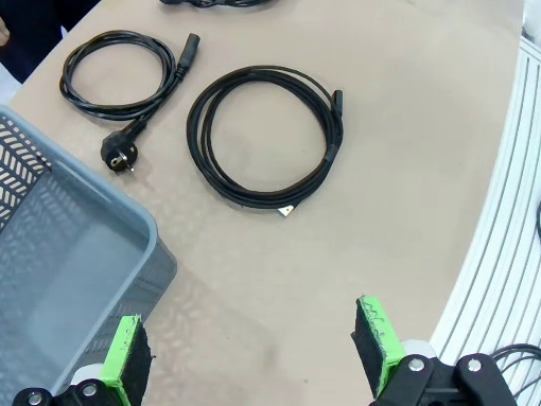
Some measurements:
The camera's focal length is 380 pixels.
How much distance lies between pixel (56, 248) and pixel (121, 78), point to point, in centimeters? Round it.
roughly 22 centimeters

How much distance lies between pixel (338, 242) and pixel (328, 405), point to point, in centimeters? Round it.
roughly 17 centimeters

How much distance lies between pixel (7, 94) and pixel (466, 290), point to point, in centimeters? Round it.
roughly 180 centimeters

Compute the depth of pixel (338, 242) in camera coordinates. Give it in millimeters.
roughly 385 millimeters

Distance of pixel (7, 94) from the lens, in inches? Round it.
roughly 54 inches

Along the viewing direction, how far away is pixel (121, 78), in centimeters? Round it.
roughly 44 centimeters

